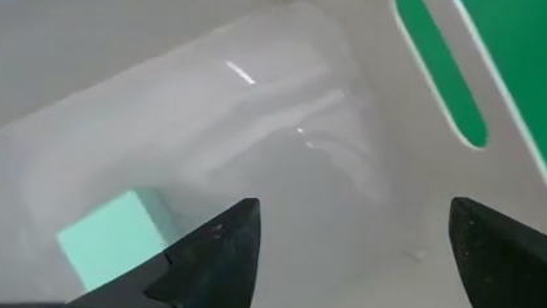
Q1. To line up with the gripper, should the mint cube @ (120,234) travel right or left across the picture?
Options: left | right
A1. right

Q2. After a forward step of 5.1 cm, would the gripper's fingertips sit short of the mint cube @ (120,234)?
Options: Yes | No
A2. No

